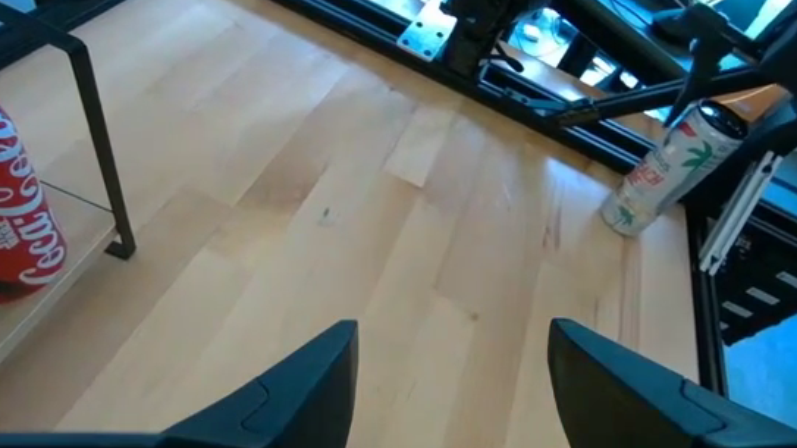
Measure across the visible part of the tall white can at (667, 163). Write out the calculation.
Real span ≈ 5.5 cm
Edges: (653, 148), (692, 188)
Span in the image = √((692 - 653)² + (188 - 148)²) = 56 px
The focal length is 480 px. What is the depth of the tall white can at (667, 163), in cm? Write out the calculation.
Distance from the camera = focal length · real span / span in the image = 480 · 5.5 / 56 = 47.1 cm
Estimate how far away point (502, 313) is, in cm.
43.7
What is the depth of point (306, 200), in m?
0.440
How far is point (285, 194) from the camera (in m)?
0.437
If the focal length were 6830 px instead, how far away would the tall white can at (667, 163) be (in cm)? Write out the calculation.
Distance from the camera = focal length · real span / span in the image = 6830 · 5.5 / 56 = 670.8 cm
